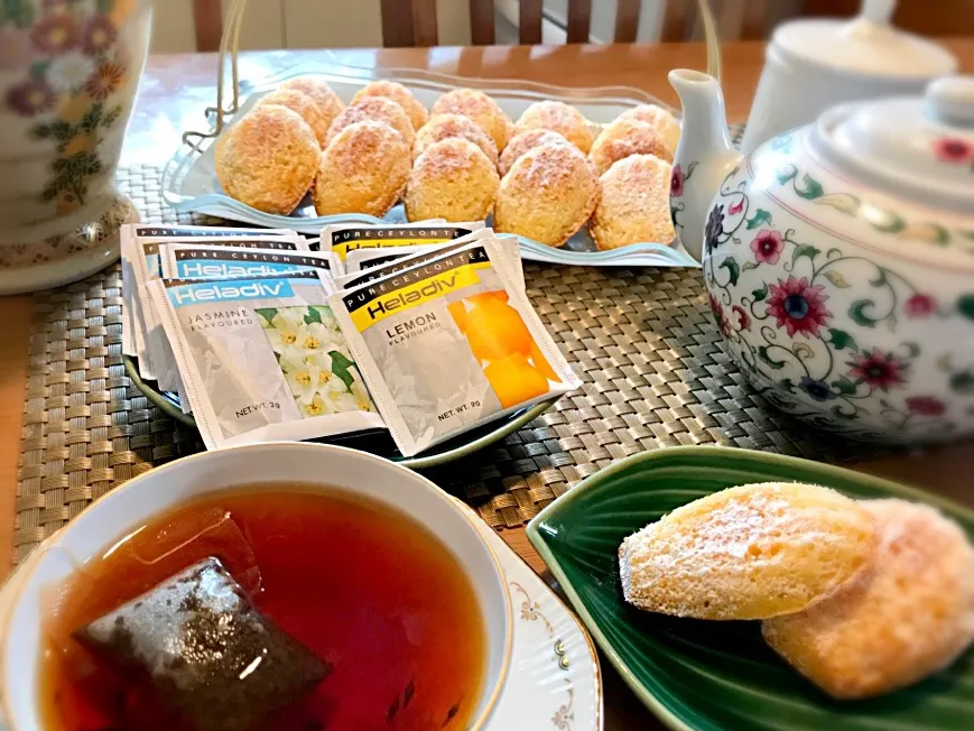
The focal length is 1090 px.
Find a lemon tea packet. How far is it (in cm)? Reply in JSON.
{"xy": [450, 345], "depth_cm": 34.4}
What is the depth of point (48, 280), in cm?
39.0
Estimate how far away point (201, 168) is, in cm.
46.4
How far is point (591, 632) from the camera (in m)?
0.272
